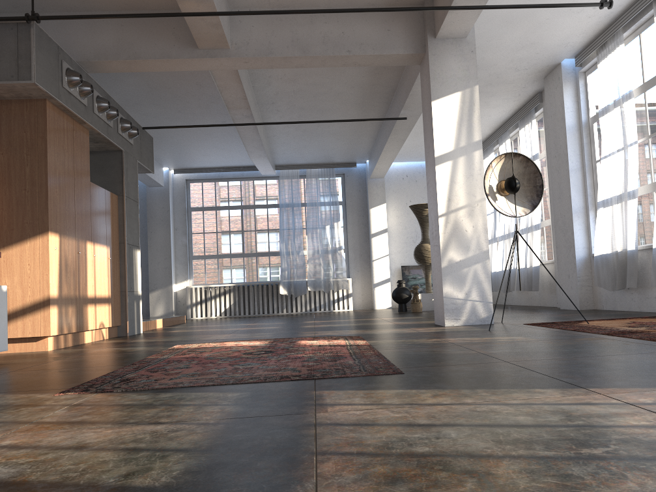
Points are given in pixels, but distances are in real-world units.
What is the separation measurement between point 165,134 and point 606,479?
1210cm

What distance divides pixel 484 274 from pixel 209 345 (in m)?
3.31

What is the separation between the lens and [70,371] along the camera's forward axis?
4051 millimetres

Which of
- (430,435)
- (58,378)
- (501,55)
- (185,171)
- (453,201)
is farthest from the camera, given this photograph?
(185,171)

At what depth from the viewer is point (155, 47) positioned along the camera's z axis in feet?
23.2

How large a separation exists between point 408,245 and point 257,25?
9533 mm

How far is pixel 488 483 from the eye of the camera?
1253 mm

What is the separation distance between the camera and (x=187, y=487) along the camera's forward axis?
53.6 inches

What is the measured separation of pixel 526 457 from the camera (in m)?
1.43

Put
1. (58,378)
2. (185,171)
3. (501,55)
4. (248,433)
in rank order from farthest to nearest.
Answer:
(185,171)
(501,55)
(58,378)
(248,433)

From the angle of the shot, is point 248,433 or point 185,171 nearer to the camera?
point 248,433

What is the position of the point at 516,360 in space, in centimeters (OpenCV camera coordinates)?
(109, 67, 329)

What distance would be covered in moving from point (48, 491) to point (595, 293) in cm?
881

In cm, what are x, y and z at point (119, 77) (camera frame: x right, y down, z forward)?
(-323, -261, 916)

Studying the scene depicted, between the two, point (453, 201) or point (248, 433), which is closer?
point (248, 433)

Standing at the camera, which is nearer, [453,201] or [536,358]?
[536,358]

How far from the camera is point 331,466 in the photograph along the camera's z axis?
145 cm

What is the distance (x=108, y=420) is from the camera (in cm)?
223

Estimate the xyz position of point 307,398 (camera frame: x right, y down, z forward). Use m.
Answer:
(-0.09, 0.65, 2.46)

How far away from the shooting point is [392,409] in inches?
83.5

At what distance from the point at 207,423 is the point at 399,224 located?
14.0m

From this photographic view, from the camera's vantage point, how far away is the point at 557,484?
4.00 feet

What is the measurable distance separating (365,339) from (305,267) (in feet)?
31.5
